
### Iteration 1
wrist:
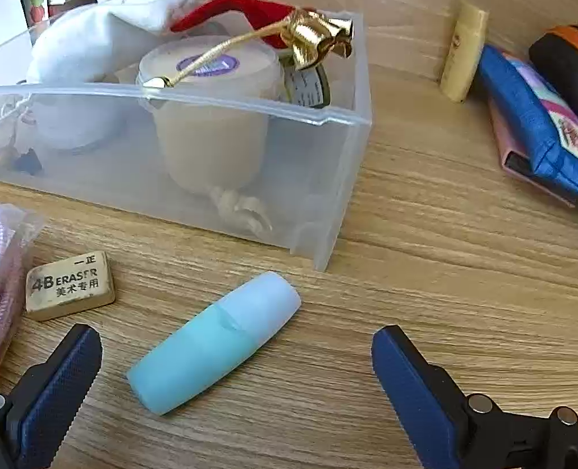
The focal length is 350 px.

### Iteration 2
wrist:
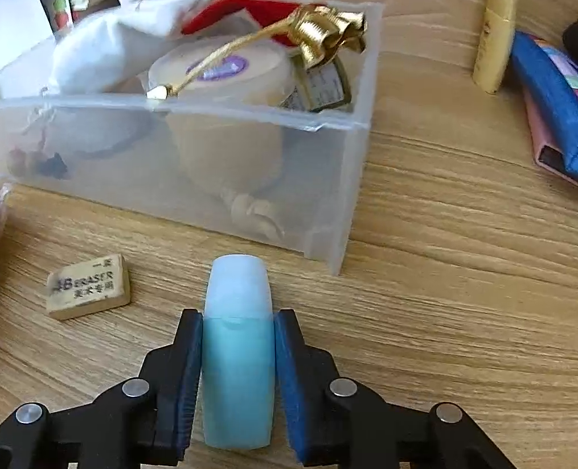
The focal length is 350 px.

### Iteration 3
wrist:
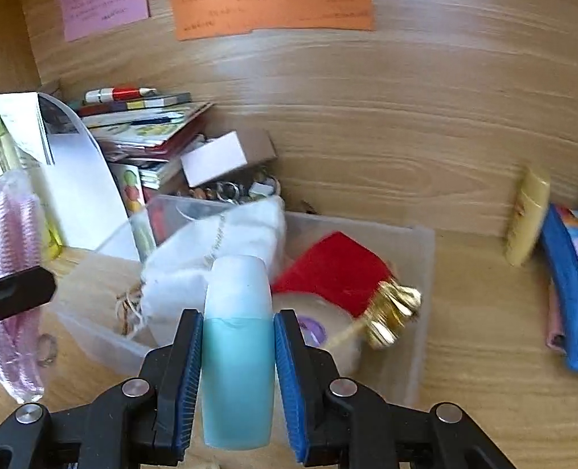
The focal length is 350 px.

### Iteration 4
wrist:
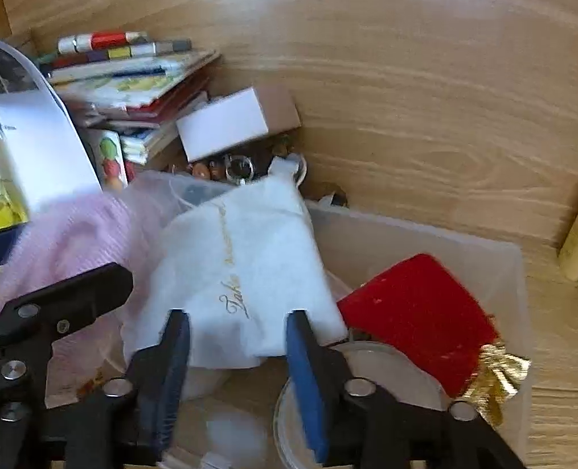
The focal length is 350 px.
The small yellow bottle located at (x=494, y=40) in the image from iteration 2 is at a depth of 9 inches.

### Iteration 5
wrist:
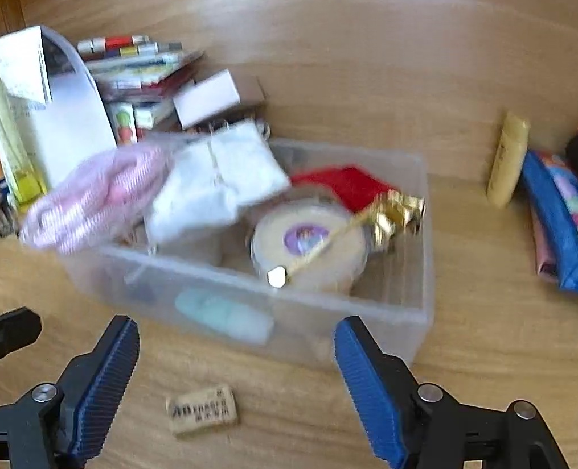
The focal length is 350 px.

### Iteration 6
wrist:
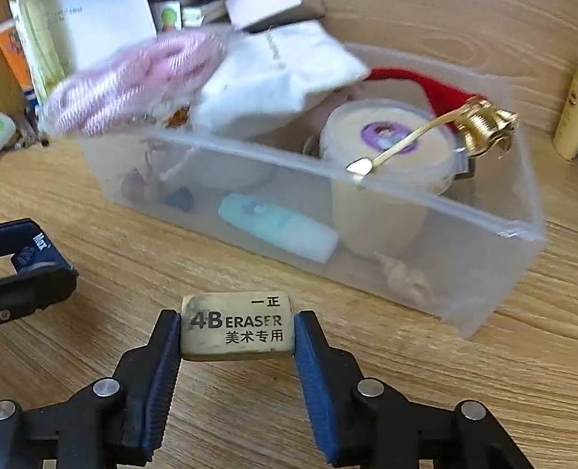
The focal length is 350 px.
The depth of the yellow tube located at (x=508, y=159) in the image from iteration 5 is 12 inches.
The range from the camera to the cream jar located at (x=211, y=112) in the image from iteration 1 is 4 inches.
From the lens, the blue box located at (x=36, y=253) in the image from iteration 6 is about 6 inches away.
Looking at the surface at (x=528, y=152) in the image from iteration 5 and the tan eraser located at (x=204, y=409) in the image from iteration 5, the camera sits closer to the tan eraser located at (x=204, y=409) in the image from iteration 5.
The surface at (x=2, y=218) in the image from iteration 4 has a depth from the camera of 10 inches.
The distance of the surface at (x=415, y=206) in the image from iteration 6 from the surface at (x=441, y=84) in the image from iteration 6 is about 3 inches.
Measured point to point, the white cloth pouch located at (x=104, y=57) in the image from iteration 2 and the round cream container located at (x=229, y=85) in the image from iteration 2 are 3 inches apart.
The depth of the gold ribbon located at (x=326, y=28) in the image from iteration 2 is 5 inches.
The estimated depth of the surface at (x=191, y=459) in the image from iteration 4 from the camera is 6 inches.
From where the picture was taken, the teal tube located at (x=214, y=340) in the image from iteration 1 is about 5 inches away.
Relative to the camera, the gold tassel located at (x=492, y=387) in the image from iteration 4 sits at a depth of 4 inches.
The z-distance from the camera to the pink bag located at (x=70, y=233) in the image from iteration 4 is 6 inches.
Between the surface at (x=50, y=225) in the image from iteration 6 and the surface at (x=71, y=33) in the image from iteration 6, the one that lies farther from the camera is the surface at (x=71, y=33) in the image from iteration 6.
